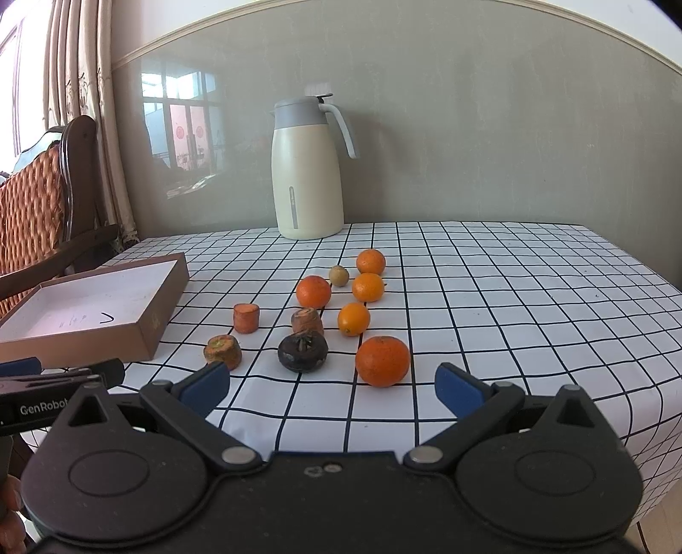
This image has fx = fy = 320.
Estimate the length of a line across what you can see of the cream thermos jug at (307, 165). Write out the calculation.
Actual size ≈ 12.9 cm
Edges: (270, 165), (339, 165)
Size in pixels = 339 - 270 = 69 px
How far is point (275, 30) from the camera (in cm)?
53.6
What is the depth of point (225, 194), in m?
0.724
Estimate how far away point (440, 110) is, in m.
0.573
